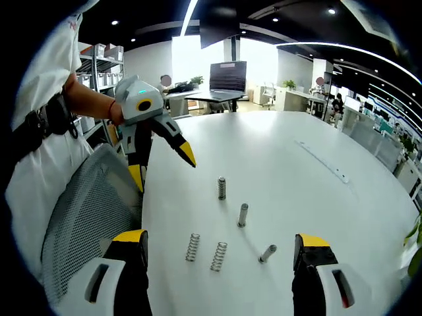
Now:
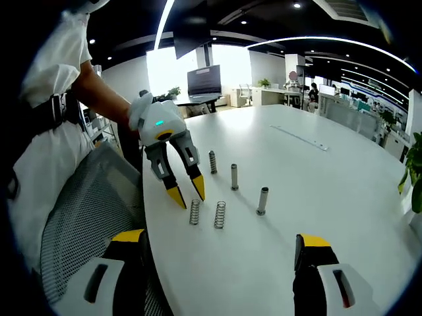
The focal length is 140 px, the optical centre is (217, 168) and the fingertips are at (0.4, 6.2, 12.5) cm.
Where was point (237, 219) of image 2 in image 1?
[237, 262]
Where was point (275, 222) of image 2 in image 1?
[276, 273]
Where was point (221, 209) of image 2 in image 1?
[222, 249]
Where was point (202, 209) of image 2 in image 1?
[201, 243]
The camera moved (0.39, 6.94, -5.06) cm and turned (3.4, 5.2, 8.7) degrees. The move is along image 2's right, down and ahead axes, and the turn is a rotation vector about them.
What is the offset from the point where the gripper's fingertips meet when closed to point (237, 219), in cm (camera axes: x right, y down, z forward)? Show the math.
Same point in image 1: (237, 262)
Lens distortion: too large to triangulate
Depth ≈ 22.9 cm
Right of the camera ≈ 3.4 cm
Down from the camera ≈ 8.8 cm
Offset = (right, down, depth) - fingertips = (3.4, 8.8, 22.9) - (0.4, 6.2, 12.5) = (3.0, 2.6, 10.4) cm
Would the fingertips close on that exact spot? no
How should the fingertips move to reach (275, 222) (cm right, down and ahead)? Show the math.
Same point in image 1: (276, 273)
Lens distortion: too large to triangulate
Depth ≈ 21.1 cm
Right of the camera ≈ 10.0 cm
Down from the camera ≈ 9.3 cm
Offset = (right, down, depth) - fingertips = (10.0, 9.3, 21.1) - (0.4, 6.2, 12.5) = (9.6, 3.1, 8.6) cm
Would the fingertips close on that exact spot? no
